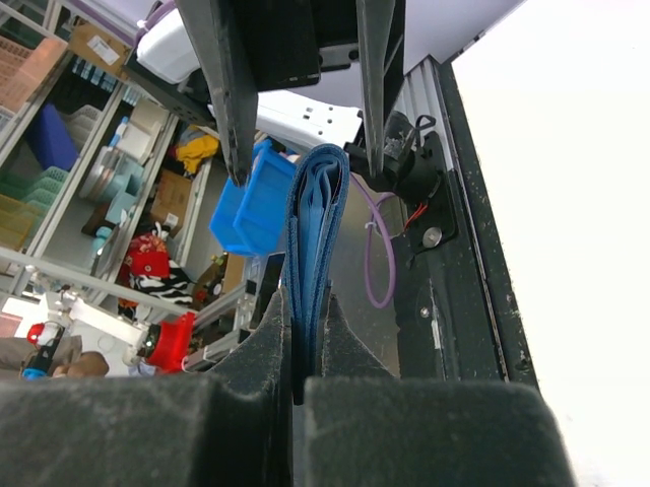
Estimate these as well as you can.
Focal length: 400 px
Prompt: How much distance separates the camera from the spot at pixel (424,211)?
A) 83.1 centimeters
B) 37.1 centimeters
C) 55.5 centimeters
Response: C) 55.5 centimeters

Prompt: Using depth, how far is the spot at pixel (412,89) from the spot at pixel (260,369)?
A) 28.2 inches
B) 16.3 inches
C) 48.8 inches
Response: A) 28.2 inches

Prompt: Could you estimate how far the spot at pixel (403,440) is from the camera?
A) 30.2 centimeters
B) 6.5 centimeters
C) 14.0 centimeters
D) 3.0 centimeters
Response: D) 3.0 centimeters

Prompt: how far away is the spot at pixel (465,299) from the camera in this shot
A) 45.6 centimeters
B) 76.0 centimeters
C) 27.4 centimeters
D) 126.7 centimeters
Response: A) 45.6 centimeters

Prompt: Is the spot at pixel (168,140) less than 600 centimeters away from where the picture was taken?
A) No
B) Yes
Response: B) Yes

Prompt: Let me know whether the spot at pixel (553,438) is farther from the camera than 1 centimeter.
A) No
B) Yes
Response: B) Yes

